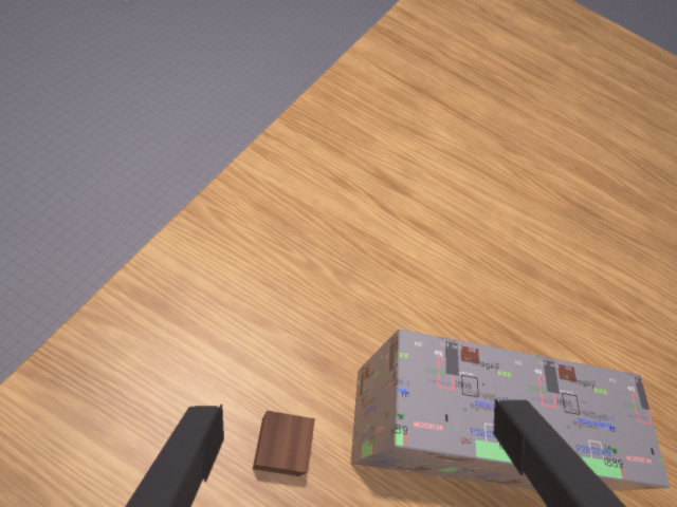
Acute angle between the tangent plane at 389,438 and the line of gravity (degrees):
0 deg
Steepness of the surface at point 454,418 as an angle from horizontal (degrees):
0 deg
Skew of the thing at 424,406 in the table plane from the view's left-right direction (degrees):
6 deg
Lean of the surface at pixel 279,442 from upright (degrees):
90 deg
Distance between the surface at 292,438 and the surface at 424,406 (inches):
3.4 in
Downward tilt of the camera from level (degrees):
57 deg
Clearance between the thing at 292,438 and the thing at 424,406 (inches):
1.3 in
